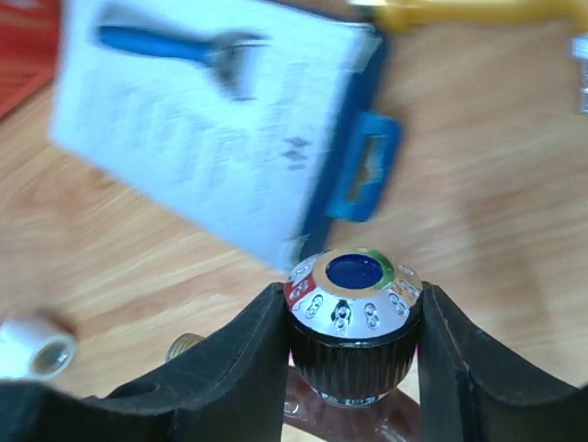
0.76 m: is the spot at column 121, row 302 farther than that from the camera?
No
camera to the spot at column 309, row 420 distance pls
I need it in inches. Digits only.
6.2
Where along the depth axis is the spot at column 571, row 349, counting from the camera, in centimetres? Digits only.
19.1
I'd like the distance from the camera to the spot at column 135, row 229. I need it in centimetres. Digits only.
34.0
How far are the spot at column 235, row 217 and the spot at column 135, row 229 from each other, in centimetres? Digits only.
12.1
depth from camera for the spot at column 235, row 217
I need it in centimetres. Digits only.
24.6
